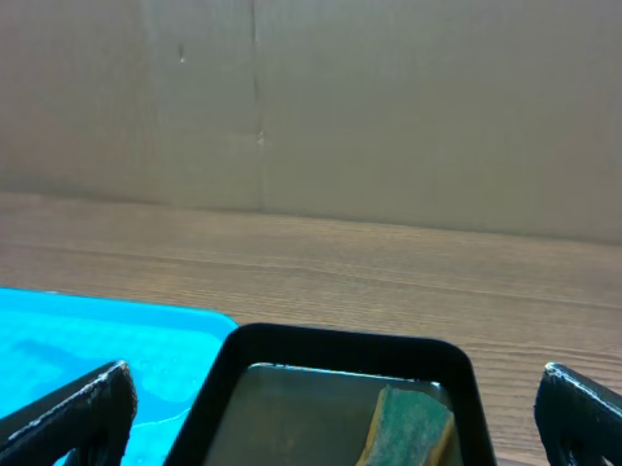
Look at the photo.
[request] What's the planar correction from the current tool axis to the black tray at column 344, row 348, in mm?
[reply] You'd move 7 millimetres right and 156 millimetres down.
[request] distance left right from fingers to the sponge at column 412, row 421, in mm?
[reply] Around 51 millimetres right.
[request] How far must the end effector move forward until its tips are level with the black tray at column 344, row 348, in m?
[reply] About 0.198 metres along the axis.
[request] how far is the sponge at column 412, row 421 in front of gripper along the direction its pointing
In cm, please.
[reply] 12.4 centimetres.
